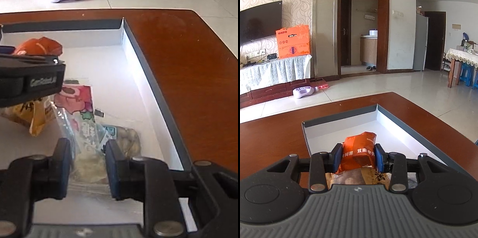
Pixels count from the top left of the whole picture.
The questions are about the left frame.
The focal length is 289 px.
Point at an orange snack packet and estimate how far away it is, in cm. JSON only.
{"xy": [40, 47], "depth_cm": 25.0}
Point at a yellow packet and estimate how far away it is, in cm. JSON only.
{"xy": [34, 115], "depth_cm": 24.2}
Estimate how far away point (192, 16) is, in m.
0.502
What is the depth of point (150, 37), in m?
0.431
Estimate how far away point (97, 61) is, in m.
0.369
